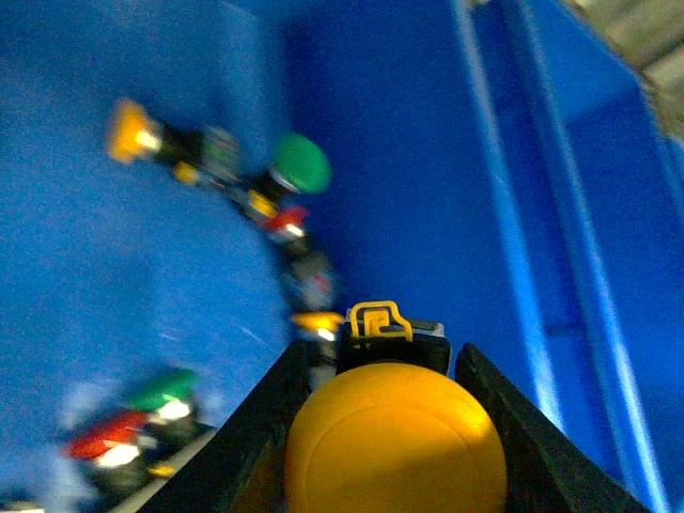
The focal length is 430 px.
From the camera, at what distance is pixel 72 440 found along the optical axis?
196mm

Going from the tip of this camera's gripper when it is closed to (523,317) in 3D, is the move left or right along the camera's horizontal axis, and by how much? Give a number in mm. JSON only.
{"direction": "right", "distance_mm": 85}

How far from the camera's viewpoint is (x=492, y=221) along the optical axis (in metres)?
0.238

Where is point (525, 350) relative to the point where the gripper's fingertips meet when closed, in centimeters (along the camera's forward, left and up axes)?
(11.5, -8.4, -2.3)

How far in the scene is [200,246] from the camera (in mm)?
278

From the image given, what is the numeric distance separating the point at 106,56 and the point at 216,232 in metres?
0.137

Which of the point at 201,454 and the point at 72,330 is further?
the point at 72,330

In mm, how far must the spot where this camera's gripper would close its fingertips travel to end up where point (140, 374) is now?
175

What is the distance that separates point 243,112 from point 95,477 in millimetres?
263

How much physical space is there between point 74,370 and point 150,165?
0.132 m

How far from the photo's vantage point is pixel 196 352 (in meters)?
0.252

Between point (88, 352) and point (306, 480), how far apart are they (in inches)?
7.67

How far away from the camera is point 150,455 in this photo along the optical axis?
0.685 ft

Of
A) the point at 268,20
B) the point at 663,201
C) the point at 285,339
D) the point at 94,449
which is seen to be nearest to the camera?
the point at 94,449

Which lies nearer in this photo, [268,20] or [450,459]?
[450,459]

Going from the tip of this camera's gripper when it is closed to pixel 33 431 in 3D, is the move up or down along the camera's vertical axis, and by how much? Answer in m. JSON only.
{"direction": "down", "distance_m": 0.054}

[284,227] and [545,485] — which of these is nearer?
[545,485]

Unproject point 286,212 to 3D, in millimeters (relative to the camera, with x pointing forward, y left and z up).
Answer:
(299, 38, 36)

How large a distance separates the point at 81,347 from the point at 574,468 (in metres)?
0.226

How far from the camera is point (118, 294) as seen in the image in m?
0.236

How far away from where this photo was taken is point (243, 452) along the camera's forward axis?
0.064 metres

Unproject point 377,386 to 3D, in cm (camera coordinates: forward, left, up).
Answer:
(7.3, -0.6, -2.1)

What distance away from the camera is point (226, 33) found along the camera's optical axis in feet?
1.162

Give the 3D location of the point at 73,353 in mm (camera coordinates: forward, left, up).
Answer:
(212, 135, -45)

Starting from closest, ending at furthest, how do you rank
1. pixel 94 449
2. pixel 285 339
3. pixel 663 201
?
1. pixel 94 449
2. pixel 285 339
3. pixel 663 201

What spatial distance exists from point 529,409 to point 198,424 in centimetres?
20.2

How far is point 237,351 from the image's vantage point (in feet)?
0.885
